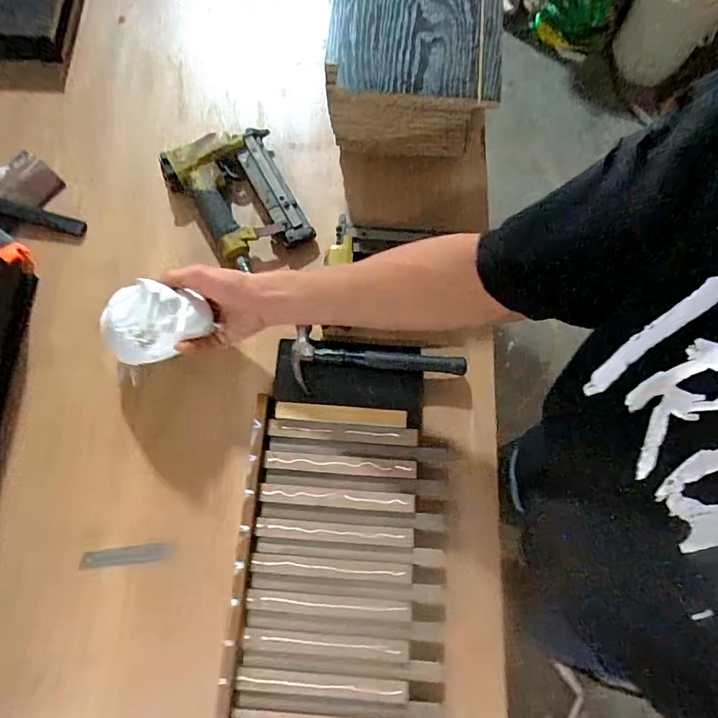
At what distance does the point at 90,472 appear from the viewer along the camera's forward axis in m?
0.564

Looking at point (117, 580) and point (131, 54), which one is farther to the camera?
point (131, 54)

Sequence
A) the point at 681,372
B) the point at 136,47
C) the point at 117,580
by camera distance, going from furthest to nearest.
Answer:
1. the point at 136,47
2. the point at 117,580
3. the point at 681,372

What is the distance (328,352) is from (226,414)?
0.148 metres

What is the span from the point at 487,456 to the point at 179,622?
0.392 metres

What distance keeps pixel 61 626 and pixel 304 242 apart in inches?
21.00

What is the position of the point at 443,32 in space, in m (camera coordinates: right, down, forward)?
(0.097, -0.372, 0.527)

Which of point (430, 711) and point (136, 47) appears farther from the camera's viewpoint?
point (136, 47)

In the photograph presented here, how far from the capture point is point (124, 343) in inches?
19.72

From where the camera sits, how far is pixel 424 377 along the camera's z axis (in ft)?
1.870

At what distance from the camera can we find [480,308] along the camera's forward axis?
1.430ft

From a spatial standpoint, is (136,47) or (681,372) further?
(136,47)

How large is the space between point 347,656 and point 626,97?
234.3cm

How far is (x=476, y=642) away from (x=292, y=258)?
509 millimetres

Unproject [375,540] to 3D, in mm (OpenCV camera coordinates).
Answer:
(19, 202, 514)

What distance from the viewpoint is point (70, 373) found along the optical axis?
23.43 inches

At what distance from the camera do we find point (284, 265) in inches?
24.93

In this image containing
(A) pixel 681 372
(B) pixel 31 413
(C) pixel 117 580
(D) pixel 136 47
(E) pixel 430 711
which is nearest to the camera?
(A) pixel 681 372

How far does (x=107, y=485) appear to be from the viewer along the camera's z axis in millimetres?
556

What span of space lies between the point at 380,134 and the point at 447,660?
64.6 centimetres

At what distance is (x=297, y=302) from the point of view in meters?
0.487

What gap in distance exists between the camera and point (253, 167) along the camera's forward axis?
643 mm

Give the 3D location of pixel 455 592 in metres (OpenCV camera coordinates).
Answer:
(0.106, 0.255, 0.506)
